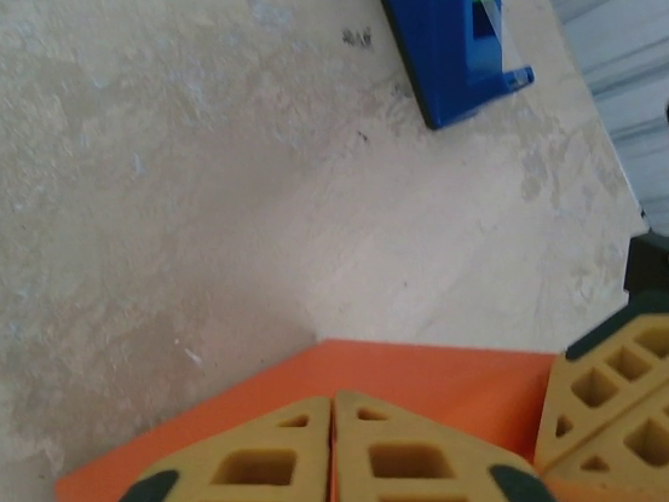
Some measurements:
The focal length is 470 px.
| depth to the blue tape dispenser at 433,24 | 13.0 in |
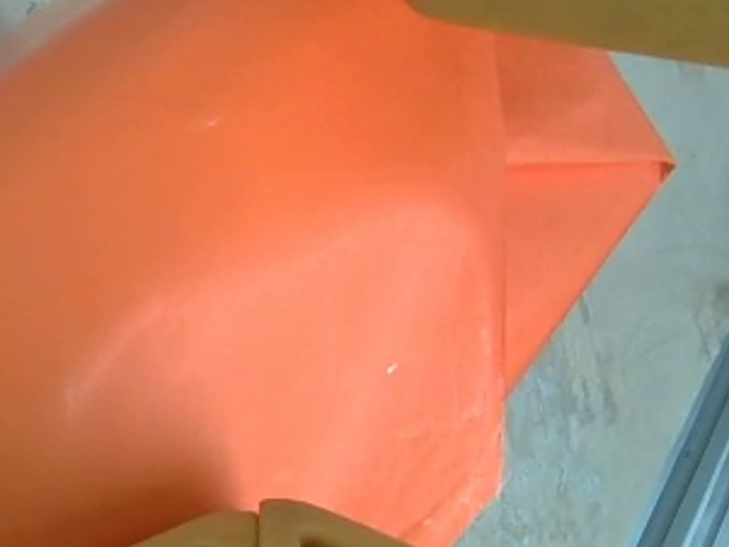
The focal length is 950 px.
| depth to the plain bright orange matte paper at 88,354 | 3.1 in |
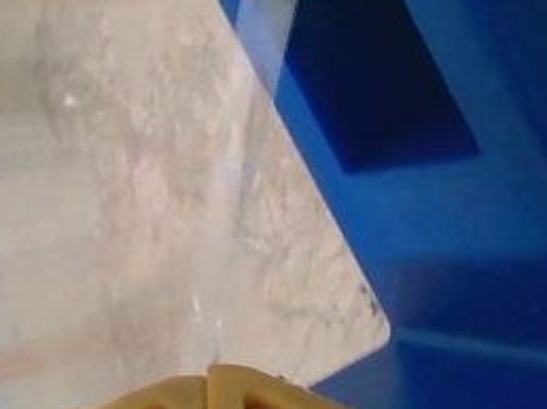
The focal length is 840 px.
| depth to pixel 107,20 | 14.4 in |
